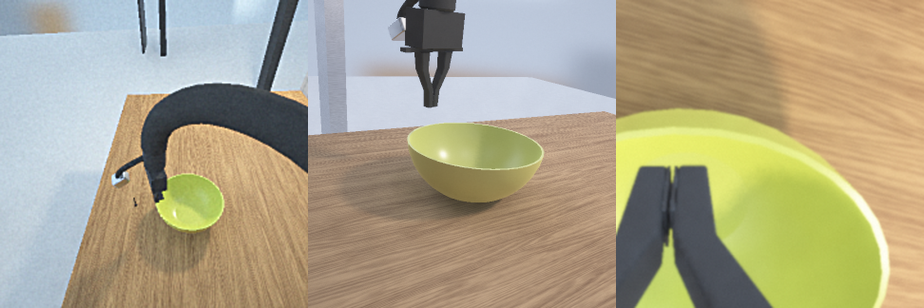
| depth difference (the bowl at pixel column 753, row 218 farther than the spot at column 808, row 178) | 4.4 cm |
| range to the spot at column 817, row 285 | 25.4 cm |
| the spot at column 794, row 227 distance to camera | 25.8 cm |
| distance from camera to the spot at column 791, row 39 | 20.9 cm |
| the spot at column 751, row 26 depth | 20.1 cm |
